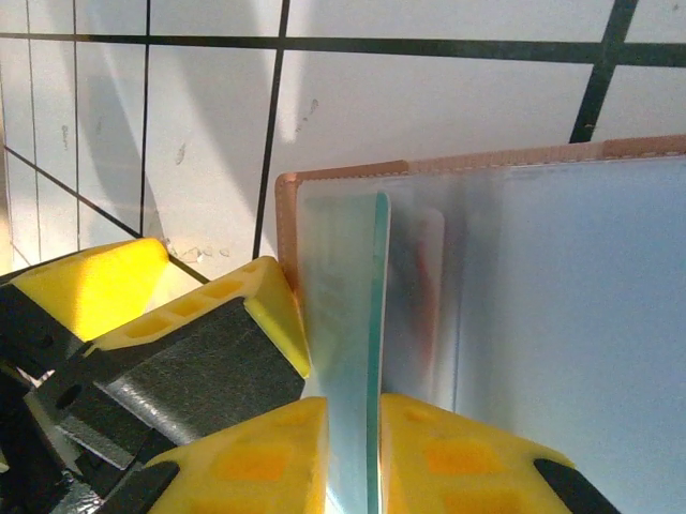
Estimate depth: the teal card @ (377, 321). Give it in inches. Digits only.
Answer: 4.0
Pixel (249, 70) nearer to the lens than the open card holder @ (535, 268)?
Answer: no
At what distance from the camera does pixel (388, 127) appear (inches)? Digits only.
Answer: 4.6
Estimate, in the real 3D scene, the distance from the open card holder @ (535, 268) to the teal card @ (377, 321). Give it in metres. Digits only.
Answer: 0.037
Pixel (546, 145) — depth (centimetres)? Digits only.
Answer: 9.1
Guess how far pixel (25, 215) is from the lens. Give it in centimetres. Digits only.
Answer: 39.7
